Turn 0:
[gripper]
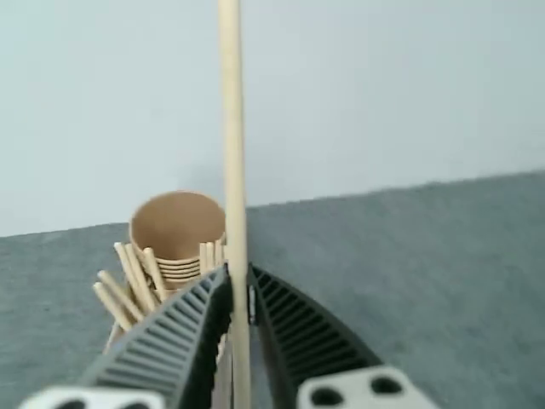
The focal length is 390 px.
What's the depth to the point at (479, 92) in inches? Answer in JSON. {"estimate_in": 19.5}
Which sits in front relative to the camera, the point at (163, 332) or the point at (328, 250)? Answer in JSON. {"estimate": "point at (163, 332)"}
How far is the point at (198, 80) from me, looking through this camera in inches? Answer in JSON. {"estimate_in": 16.8}
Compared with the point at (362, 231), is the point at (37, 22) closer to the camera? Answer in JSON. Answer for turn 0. {"estimate": true}
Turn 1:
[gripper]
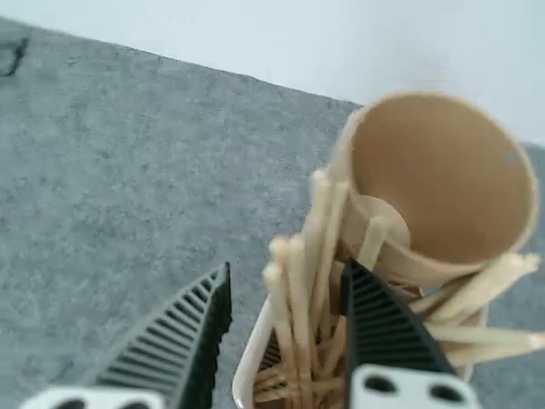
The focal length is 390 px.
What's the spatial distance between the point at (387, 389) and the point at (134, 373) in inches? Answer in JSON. {"estimate_in": 2.0}
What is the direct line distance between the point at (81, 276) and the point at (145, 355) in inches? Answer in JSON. {"estimate_in": 8.1}
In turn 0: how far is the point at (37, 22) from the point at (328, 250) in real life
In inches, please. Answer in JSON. {"estimate_in": 14.5}
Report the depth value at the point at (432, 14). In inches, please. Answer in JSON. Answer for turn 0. {"estimate_in": 16.1}
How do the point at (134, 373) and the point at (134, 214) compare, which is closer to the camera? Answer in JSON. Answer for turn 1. {"estimate": "point at (134, 373)"}
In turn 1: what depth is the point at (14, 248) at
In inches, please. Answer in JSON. {"estimate_in": 10.5}
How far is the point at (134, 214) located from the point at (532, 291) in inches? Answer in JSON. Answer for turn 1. {"estimate_in": 12.1}
